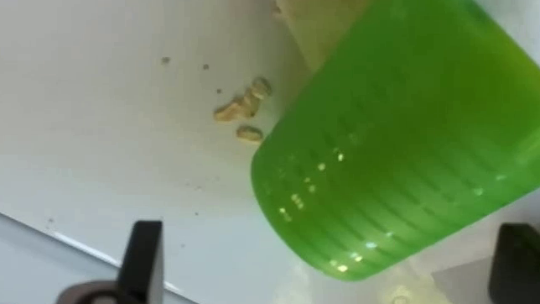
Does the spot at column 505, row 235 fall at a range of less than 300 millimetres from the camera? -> Yes.
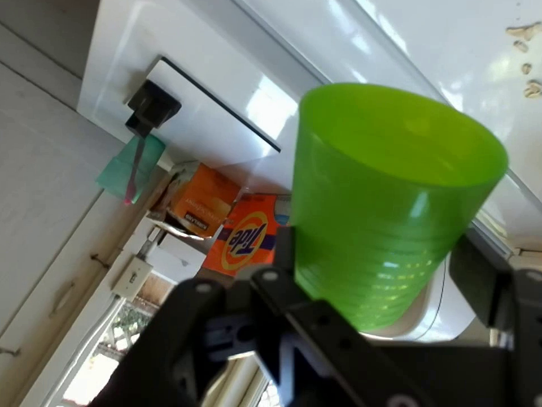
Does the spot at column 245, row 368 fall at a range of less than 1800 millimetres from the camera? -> Yes.
